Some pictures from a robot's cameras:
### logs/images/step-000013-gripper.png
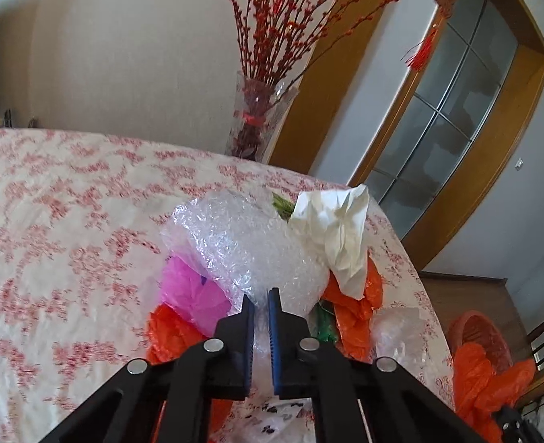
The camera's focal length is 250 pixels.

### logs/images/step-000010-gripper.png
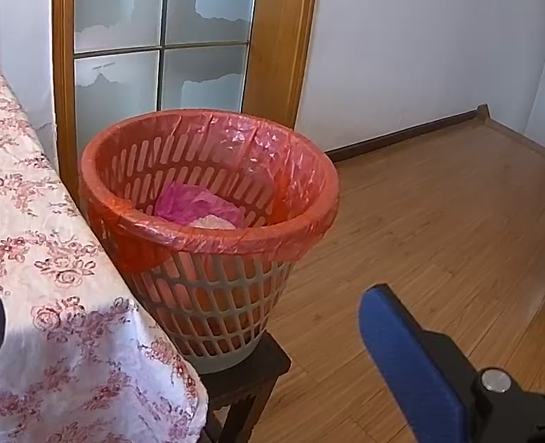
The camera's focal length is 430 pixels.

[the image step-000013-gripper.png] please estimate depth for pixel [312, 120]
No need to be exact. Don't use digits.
eight hundred five millimetres

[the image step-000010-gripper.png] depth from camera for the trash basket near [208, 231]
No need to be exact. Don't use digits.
three hundred sixty millimetres

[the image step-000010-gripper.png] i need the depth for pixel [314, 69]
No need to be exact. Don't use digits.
one thousand eight hundred four millimetres

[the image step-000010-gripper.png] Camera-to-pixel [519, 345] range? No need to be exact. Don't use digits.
one thousand three hundred ninety-one millimetres

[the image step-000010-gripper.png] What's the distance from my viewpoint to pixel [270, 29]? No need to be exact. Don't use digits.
one thousand seven hundred twenty millimetres

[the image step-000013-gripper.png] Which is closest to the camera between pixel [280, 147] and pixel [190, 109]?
pixel [190, 109]

